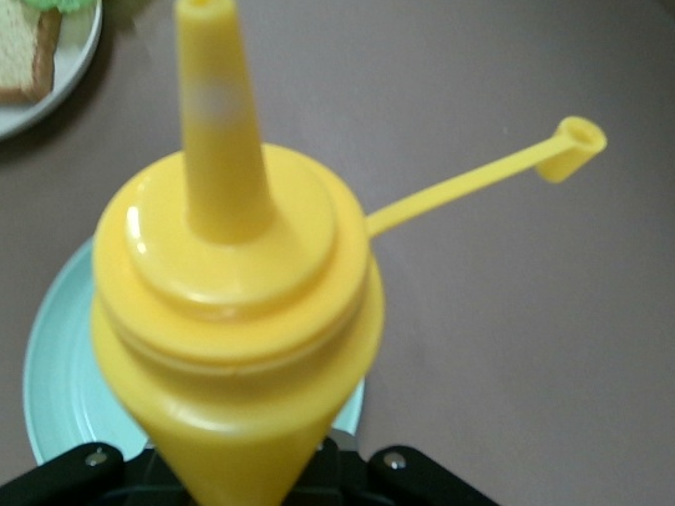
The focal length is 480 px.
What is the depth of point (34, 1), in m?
0.341
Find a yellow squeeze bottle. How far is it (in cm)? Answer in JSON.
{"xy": [237, 305], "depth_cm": 6.9}
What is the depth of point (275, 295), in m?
0.069
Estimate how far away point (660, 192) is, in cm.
28.5
